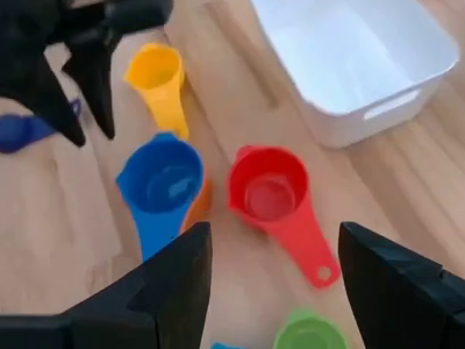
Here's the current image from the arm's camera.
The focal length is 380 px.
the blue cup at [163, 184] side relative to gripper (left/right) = left
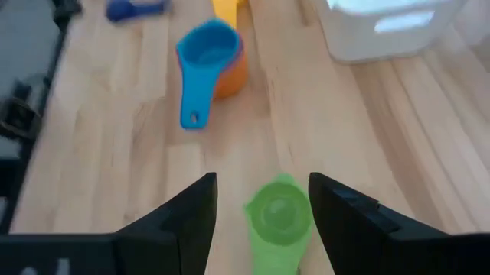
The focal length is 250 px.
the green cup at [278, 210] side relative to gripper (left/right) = right
